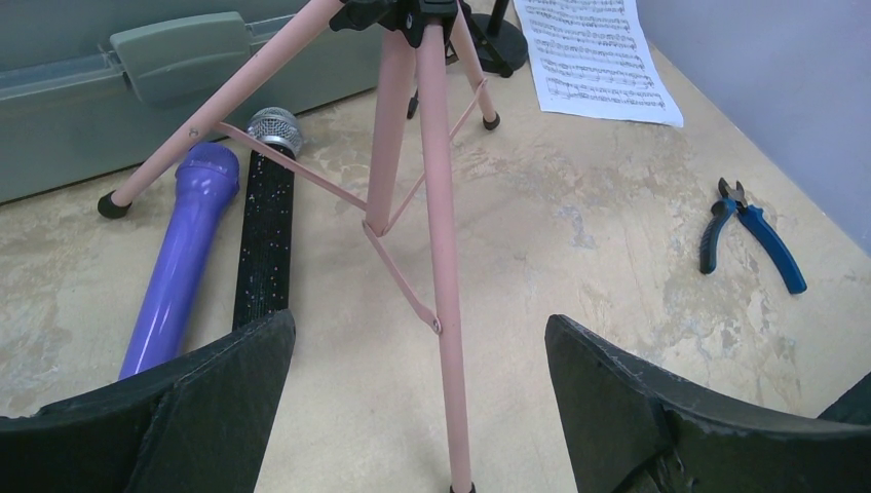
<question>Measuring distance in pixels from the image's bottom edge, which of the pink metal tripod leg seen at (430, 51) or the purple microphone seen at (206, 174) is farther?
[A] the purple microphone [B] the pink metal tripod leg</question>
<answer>[B] the pink metal tripod leg</answer>
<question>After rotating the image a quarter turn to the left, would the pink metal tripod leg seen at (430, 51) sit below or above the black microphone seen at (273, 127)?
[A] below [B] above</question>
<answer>[B] above</answer>
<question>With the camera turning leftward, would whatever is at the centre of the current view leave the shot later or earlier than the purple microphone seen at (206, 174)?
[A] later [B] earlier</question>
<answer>[B] earlier</answer>
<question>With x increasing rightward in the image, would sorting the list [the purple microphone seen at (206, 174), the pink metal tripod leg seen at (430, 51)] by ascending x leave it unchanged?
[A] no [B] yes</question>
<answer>[B] yes</answer>
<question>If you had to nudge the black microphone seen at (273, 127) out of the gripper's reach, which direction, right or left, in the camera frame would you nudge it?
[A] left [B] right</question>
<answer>[A] left</answer>
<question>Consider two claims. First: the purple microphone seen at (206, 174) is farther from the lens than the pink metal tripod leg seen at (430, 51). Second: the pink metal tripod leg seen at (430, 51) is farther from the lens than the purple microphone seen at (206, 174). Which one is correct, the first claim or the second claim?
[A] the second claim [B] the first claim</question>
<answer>[B] the first claim</answer>
